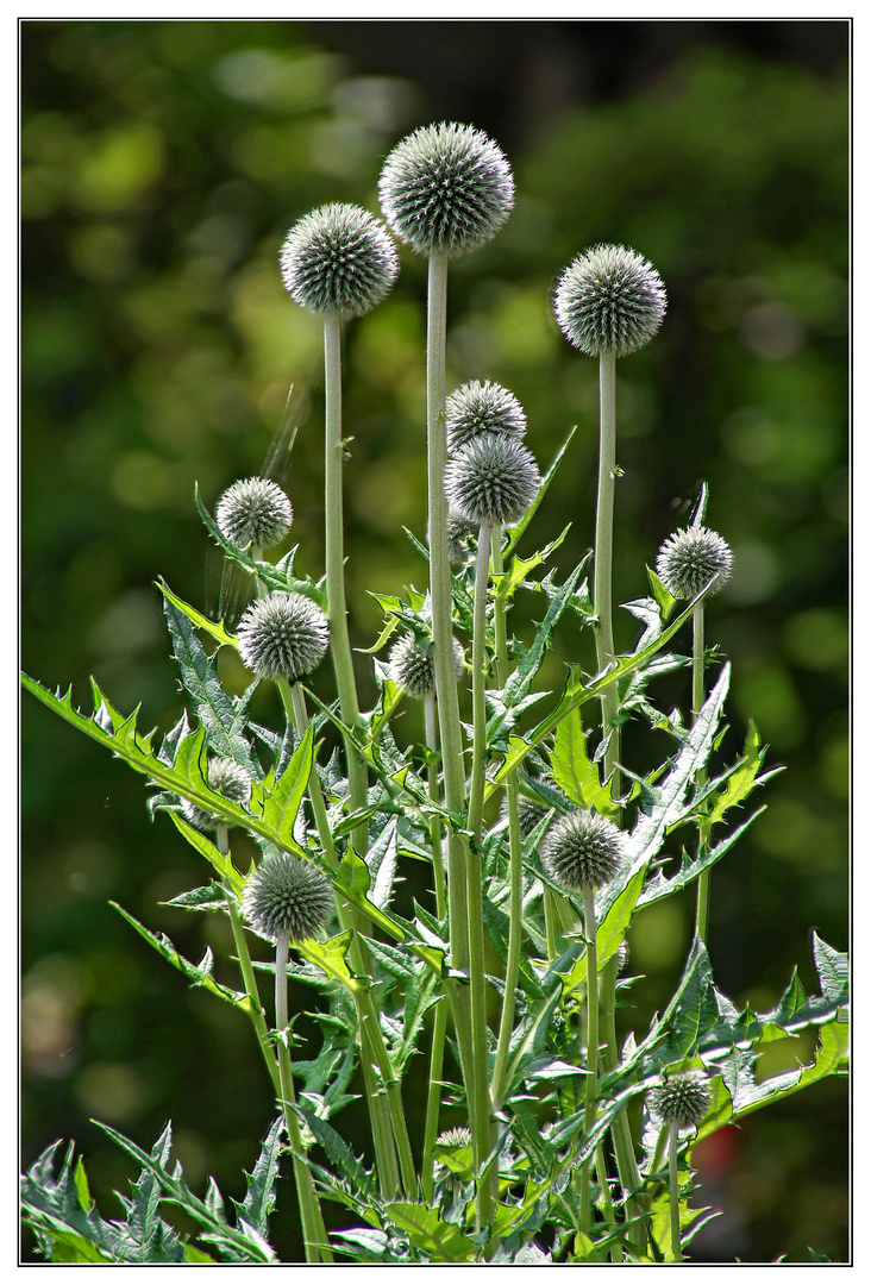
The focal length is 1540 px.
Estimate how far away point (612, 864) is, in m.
0.63
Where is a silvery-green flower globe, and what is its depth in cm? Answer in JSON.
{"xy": [446, 189], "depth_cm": 61.9}
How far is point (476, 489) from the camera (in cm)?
63.5
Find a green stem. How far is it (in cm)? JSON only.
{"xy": [446, 653], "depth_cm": 58.2}
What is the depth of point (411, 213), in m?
0.62
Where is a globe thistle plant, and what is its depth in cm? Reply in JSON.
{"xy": [678, 1117], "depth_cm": 63.8}
